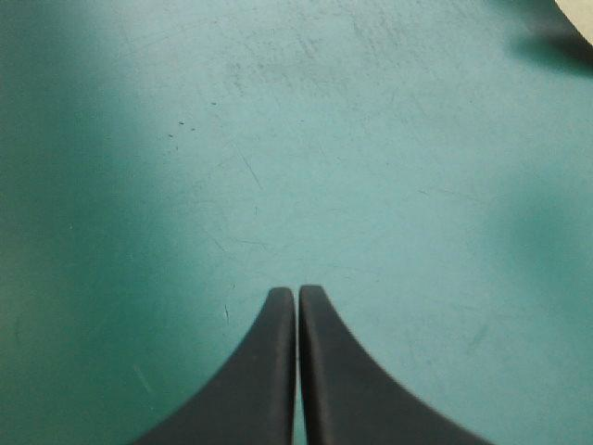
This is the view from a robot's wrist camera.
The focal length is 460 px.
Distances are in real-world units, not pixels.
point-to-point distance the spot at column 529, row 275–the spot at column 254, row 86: 234 millimeters
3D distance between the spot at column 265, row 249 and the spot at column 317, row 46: 191 millimeters
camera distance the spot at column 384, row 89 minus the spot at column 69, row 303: 95 millimeters
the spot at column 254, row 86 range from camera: 359 millimeters
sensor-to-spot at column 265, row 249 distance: 287 millimeters
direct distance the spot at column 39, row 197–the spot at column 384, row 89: 259 millimeters
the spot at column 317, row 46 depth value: 385 millimeters
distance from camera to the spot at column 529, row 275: 282 millimeters
